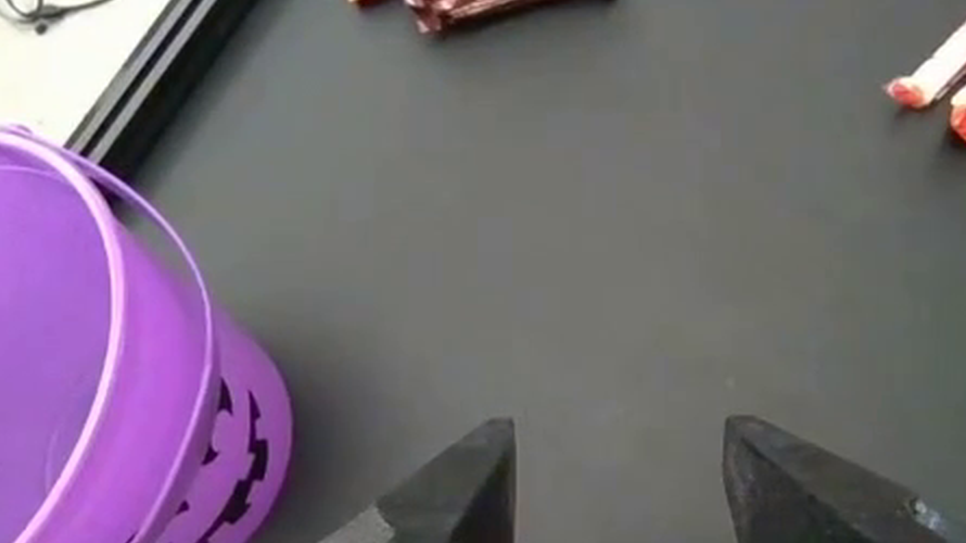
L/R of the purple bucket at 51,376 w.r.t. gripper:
left
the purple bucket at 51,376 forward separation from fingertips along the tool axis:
15.2 cm
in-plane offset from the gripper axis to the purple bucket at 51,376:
left: 20.5 cm, then down: 5.2 cm
